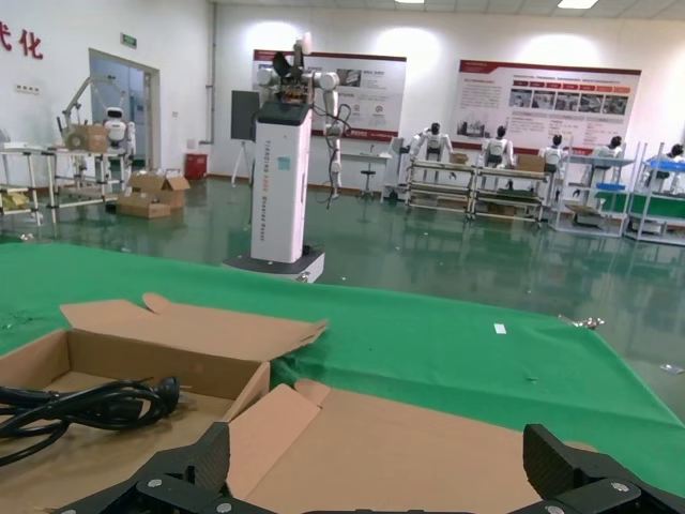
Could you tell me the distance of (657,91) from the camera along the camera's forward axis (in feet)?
18.68

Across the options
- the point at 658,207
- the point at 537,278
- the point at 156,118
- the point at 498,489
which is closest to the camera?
the point at 498,489

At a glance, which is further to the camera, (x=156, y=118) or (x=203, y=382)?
(x=156, y=118)

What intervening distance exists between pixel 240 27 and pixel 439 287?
5.59m

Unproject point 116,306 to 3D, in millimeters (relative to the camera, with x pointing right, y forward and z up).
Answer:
(-330, 602, -68)

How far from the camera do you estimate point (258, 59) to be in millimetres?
6557

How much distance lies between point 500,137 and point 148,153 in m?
5.17

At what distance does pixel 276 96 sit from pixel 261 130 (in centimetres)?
28.0

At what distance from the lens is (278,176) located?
2.52 metres

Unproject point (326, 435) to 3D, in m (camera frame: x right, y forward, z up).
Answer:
(-0.017, 0.402, -0.169)

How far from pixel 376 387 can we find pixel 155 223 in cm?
449.7

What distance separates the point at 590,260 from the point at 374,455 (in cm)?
469.0

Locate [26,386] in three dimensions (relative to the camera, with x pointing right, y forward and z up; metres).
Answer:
(-0.331, 0.431, -0.131)

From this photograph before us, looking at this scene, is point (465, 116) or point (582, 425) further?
point (465, 116)

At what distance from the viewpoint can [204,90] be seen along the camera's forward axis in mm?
6805

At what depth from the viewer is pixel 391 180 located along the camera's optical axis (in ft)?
21.08

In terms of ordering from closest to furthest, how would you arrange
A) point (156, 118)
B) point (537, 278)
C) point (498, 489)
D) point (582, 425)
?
point (498, 489) < point (582, 425) < point (537, 278) < point (156, 118)

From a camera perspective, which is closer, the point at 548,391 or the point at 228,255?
the point at 548,391

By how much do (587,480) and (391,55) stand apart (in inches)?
269.21

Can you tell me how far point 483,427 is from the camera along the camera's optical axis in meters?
0.44

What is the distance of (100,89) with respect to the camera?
17.384ft

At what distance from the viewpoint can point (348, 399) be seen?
47.2cm

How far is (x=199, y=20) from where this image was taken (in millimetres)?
6502
